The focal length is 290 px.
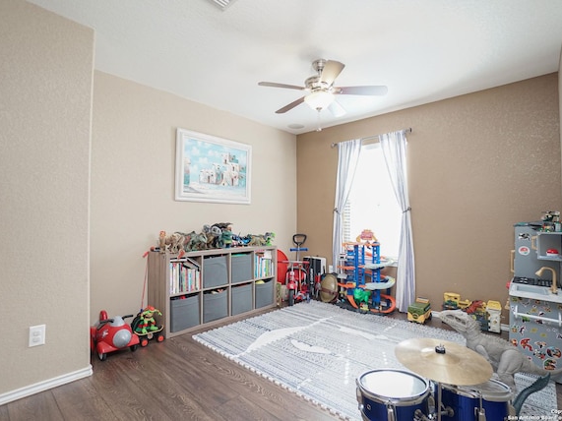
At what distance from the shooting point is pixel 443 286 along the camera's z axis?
3.67 metres

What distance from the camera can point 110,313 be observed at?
302cm

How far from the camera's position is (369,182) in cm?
443

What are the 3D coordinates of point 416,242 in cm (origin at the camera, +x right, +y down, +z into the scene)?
(179, 42, 390)

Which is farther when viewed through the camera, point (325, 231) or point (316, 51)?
point (325, 231)

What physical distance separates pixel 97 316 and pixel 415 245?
379cm

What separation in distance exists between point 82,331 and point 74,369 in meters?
0.27

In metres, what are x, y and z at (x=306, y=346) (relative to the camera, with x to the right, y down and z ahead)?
(0.25, 1.33, 2.86)

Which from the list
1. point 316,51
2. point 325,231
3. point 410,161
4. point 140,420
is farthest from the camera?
point 325,231

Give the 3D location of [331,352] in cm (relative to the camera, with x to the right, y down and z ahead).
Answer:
(47, 132, 274)

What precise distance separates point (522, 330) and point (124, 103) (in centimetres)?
428

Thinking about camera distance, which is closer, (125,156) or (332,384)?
(332,384)

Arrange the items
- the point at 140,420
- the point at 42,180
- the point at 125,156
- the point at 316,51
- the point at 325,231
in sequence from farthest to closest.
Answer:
the point at 325,231, the point at 125,156, the point at 316,51, the point at 42,180, the point at 140,420

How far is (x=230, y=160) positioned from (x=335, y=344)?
269 centimetres

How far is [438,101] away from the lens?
3.75m

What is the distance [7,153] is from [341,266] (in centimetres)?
386

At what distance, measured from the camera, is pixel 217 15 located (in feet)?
7.09

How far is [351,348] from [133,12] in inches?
132

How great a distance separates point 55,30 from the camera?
2190 millimetres

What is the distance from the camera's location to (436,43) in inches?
99.2

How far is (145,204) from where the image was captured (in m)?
3.31

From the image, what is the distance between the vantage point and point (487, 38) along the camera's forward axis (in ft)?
7.97

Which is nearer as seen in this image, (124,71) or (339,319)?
(124,71)
